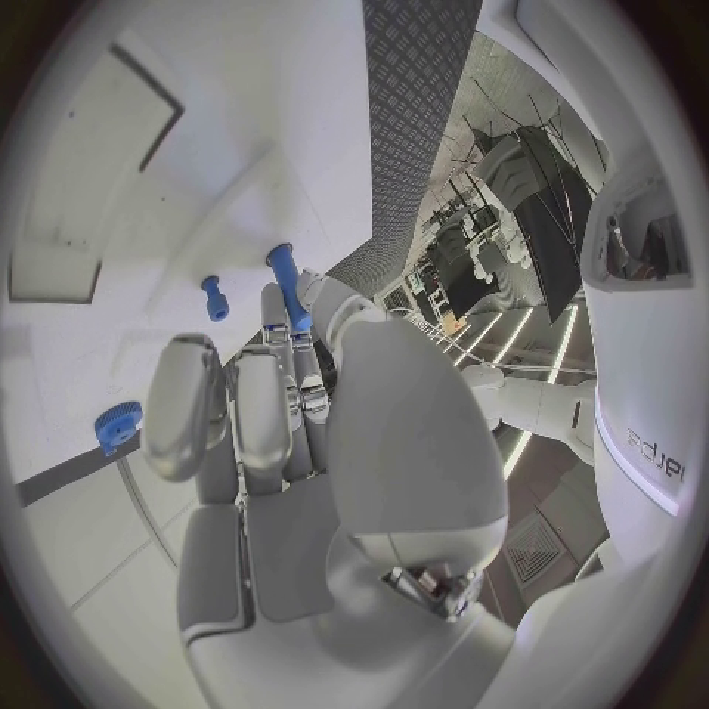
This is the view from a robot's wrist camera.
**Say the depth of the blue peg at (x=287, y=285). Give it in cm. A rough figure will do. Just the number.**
12

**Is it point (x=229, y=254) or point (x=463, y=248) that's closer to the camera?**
point (x=229, y=254)

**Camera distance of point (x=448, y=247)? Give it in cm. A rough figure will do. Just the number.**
163

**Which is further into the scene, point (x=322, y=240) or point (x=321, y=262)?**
point (x=321, y=262)

